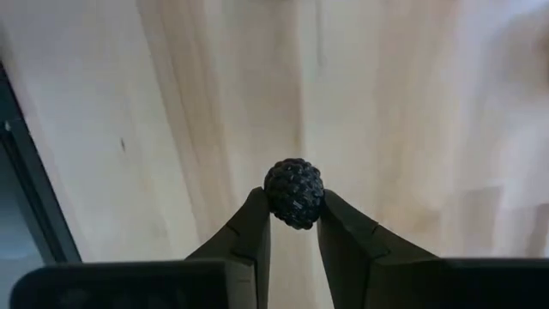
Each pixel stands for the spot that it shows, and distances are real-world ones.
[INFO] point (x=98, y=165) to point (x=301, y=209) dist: 118 mm
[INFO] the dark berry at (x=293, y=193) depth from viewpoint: 94 mm
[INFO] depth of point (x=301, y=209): 94 mm
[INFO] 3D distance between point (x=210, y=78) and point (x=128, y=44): 41 mm
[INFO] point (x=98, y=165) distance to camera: 150 mm
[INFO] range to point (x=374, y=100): 156 mm
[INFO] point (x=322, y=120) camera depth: 156 mm
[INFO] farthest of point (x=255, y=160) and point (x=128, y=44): Point (x=255, y=160)
